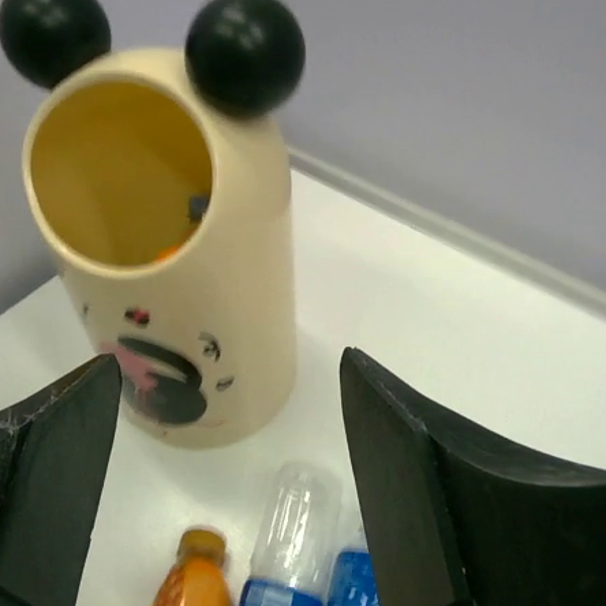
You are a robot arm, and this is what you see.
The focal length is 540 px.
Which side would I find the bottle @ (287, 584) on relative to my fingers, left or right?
Right

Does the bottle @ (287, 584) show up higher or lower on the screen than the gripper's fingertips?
Lower

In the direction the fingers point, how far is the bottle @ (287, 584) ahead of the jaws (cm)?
Approximately 0.9 cm

